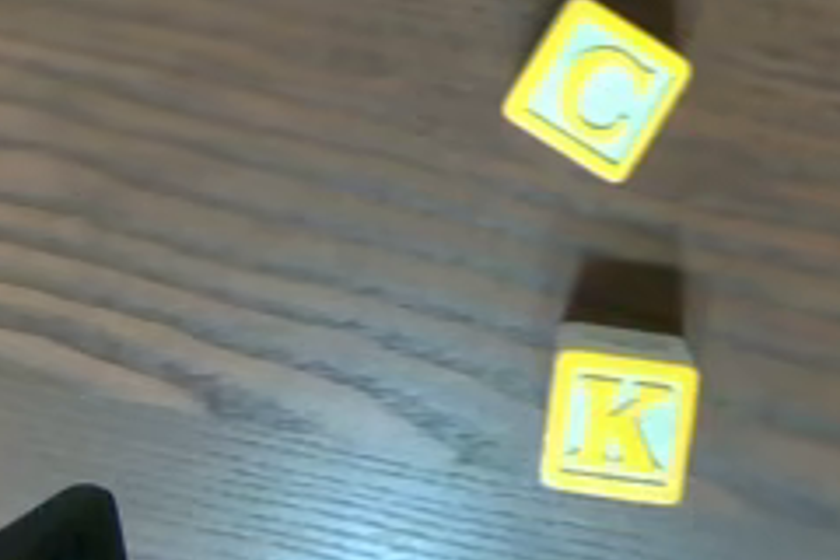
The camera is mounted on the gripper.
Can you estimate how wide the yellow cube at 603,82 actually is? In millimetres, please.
Best guess: 31 millimetres.
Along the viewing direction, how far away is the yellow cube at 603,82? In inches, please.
It's roughly 9.3 inches from the lens.
